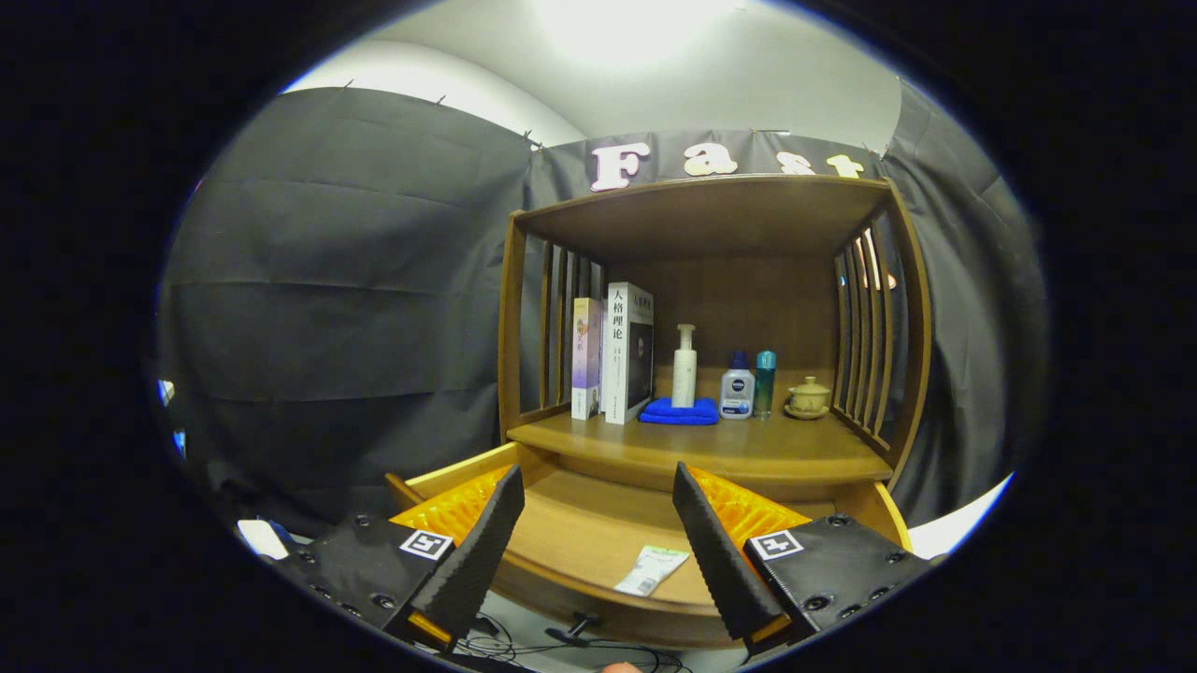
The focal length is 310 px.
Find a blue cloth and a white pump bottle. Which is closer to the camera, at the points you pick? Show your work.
Blue cloth: pixel (699, 414), depth ≈ 49.1 cm
White pump bottle: pixel (684, 356), depth ≈ 55.7 cm
Compare the depths: 49.1 < 55.7
Closer to the camera: blue cloth
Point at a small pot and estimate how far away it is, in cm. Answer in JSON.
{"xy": [808, 395], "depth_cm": 45.6}
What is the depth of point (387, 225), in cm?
72.6
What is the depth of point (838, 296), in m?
0.484
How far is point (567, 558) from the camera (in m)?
0.270
